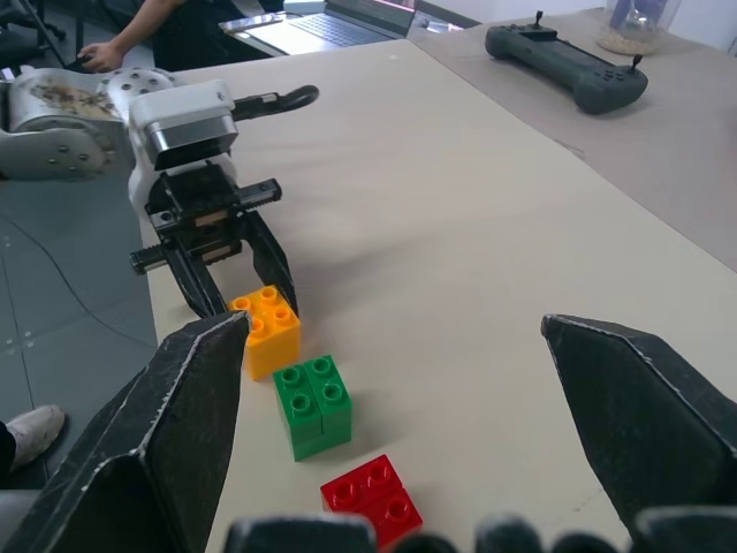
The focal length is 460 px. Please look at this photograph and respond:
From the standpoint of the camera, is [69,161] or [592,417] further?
[69,161]

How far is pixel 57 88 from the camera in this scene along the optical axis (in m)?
0.27

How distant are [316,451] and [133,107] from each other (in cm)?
19.2

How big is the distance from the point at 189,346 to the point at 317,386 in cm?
14.8

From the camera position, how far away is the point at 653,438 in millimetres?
68

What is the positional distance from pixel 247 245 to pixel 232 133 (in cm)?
11.7

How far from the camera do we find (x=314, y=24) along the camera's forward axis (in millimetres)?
1138

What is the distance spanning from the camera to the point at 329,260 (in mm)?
327

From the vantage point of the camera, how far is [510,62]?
0.61 m

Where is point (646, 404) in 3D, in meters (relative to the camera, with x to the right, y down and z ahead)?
(0.044, 0.020, 0.070)

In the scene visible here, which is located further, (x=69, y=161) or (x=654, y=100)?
(x=654, y=100)

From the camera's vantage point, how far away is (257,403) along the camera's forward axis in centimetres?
25.0

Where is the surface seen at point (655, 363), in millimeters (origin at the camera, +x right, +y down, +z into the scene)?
(45, 13, 70)

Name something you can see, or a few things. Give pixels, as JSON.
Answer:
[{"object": "seated person", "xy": [190, 28]}, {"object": "worktop", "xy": [461, 207]}]

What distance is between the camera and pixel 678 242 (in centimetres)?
34.9

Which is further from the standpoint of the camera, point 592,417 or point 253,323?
point 253,323

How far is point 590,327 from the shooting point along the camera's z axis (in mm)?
86

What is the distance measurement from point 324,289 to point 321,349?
0.159 ft
